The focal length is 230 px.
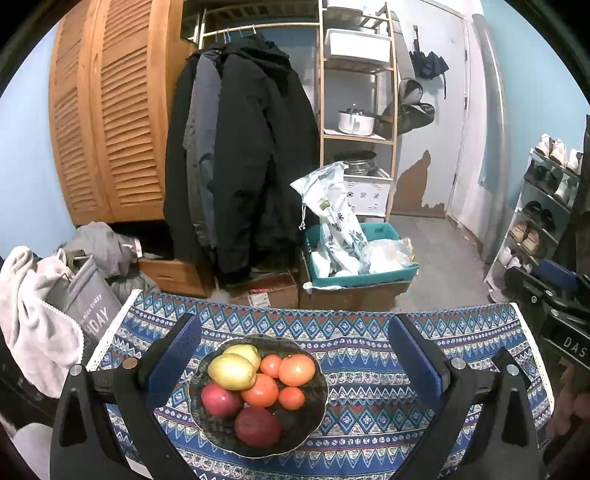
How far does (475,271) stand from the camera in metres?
1.168

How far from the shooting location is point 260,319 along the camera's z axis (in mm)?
491

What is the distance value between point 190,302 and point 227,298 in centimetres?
50.6

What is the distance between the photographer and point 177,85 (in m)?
0.513

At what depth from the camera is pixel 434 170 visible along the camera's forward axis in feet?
5.035

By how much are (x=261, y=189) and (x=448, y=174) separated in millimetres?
1756

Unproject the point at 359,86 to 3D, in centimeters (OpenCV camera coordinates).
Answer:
(32.1, -79.0, 86.4)

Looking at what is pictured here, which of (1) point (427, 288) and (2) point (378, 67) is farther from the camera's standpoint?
(1) point (427, 288)

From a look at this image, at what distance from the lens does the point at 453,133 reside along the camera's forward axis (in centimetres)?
132.5

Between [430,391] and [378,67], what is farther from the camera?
[378,67]

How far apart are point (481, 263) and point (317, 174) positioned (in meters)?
1.466

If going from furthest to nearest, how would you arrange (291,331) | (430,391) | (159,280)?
1. (159,280)
2. (291,331)
3. (430,391)

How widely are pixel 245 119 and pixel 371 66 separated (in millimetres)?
598

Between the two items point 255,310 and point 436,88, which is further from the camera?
point 436,88

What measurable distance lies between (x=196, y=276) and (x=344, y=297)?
24.79 inches

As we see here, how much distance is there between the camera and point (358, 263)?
0.714m

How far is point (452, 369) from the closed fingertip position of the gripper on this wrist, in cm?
9.3

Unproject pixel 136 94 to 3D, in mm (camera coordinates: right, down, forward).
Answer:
(-529, -519, 488)

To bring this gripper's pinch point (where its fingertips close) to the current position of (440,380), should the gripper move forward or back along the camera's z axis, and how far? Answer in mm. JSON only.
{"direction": "back", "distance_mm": 73}

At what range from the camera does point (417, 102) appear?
2.295 ft

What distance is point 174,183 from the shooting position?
621 millimetres

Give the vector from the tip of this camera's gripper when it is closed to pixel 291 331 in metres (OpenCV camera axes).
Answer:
(-0.003, 0.145, 0.343)

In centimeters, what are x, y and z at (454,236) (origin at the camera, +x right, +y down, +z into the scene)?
(132.1, -10.3, 151.1)

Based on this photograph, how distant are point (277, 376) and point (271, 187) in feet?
1.762

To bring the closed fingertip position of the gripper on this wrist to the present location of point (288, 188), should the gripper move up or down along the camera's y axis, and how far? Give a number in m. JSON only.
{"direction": "up", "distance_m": 0.218}

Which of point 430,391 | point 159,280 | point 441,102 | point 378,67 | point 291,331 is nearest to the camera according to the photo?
point 430,391

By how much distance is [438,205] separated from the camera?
171.8 centimetres
